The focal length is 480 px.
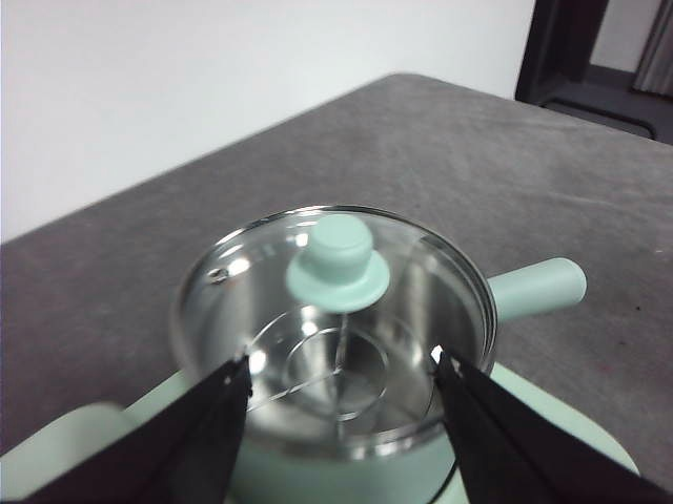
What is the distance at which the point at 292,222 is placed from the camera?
0.288 meters

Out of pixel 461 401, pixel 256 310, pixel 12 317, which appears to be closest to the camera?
pixel 461 401

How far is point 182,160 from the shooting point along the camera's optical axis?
63.0 centimetres

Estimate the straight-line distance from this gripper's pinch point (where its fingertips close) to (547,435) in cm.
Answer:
5.4

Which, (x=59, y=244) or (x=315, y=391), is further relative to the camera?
(x=59, y=244)

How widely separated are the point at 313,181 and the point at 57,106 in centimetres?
28.3

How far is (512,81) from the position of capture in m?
1.402

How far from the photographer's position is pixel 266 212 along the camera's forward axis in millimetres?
547

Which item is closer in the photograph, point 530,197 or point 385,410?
point 385,410

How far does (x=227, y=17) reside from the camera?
0.592 metres

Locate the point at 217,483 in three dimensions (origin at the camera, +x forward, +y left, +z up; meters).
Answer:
(0.099, 0.026, -0.048)

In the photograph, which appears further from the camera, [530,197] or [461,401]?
[530,197]

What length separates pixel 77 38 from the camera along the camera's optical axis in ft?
1.539

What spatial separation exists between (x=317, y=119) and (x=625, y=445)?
589 millimetres

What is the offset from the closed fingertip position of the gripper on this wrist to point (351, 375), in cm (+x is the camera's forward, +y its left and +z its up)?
(16.0, -0.3, -4.3)

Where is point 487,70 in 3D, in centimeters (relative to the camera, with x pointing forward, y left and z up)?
(124.0, -36.9, 47.1)

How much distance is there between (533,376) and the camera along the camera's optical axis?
38.1cm

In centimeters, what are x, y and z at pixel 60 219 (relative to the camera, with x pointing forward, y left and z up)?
(53.3, 31.5, 3.6)

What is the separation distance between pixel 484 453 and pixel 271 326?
0.726ft

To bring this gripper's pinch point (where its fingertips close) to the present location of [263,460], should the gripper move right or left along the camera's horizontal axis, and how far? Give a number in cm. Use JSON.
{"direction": "left", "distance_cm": 3.4}

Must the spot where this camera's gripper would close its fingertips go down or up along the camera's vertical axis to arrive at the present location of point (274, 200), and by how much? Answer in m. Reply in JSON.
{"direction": "up", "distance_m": 0.093}

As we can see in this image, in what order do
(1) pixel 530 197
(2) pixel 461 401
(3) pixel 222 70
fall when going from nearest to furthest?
(2) pixel 461 401 < (1) pixel 530 197 < (3) pixel 222 70

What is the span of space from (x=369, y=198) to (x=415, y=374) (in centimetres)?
32.6

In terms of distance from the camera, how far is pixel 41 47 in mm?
449

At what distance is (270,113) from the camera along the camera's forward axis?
28.16 inches

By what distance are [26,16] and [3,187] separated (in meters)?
0.165

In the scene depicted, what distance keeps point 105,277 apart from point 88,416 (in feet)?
0.774
